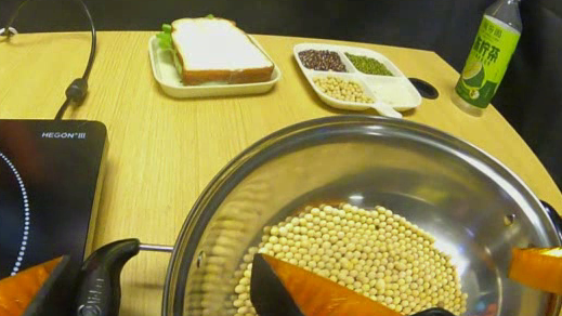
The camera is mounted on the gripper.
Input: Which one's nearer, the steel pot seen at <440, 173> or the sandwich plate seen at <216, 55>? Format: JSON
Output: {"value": "steel pot"}
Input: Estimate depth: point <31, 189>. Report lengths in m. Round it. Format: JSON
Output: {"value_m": 0.16}
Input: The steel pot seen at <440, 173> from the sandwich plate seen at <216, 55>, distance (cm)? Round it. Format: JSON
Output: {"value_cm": 26}
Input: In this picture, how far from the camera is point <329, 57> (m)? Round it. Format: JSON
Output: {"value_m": 0.45}
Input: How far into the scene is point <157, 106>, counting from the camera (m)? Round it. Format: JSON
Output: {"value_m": 0.32}
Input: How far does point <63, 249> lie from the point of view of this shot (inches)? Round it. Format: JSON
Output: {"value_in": 6}
